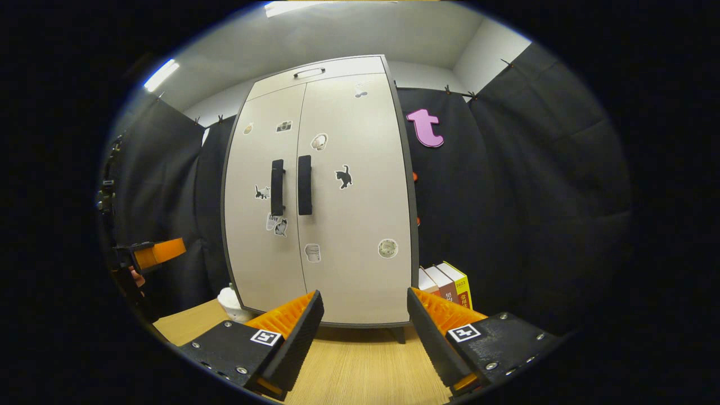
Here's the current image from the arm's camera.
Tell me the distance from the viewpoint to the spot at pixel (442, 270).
about 43.1 centimeters

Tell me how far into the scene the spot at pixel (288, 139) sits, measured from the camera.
about 42.3 centimeters

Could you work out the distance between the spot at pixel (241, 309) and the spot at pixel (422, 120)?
about 128.5 centimeters

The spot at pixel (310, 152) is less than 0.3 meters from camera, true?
no

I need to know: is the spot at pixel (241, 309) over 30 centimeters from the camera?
yes

